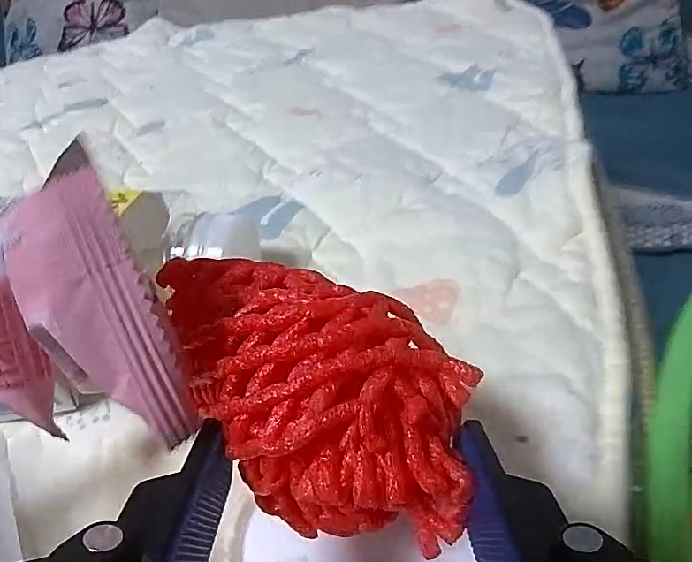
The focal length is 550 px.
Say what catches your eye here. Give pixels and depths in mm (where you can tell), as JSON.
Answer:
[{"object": "red foam net", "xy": [329, 397]}, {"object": "quilt", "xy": [338, 123], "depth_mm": 328}]

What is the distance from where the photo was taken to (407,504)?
10.1 centimetres

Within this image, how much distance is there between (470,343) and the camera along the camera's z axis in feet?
0.639

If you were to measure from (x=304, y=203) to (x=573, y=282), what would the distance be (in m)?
0.134

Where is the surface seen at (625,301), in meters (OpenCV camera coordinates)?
(0.119, 0.008, 0.210)

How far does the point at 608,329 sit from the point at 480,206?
87mm

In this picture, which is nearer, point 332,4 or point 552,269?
point 552,269

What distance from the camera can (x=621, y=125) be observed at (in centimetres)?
88.3

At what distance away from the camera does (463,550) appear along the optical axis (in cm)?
14.2

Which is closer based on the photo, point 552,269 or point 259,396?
point 259,396

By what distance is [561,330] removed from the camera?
193mm

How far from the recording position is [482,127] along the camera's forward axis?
30.4 cm

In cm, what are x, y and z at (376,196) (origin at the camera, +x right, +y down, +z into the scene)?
(1.5, -4.2, 26.6)

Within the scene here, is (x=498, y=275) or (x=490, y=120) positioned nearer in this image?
(x=498, y=275)

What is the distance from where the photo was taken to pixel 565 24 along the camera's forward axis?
91.7 centimetres

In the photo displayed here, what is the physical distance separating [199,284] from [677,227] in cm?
71.7

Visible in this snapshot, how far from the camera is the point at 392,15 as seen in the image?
1.538ft

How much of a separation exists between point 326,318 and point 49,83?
53.4 cm
